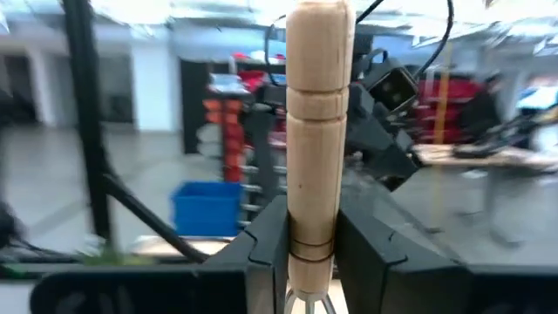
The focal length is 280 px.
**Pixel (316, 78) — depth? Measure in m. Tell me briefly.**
Around 0.07 m.

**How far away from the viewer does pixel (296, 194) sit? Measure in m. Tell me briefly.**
Around 0.08 m.

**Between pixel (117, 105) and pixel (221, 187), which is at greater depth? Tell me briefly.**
pixel (117, 105)

